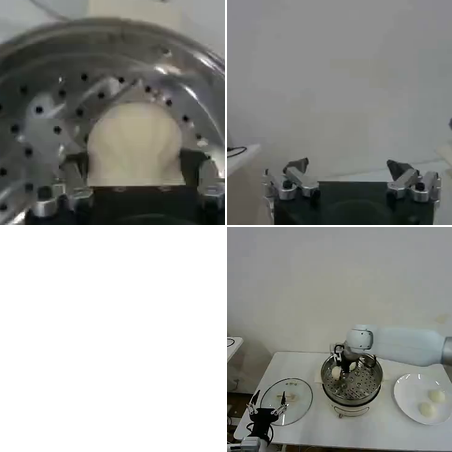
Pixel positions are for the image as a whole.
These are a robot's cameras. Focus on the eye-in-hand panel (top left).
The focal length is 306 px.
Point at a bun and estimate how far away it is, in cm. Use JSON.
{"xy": [130, 146], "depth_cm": 18.4}
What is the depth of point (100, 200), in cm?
12.9
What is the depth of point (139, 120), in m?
0.19
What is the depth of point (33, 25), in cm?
42.5
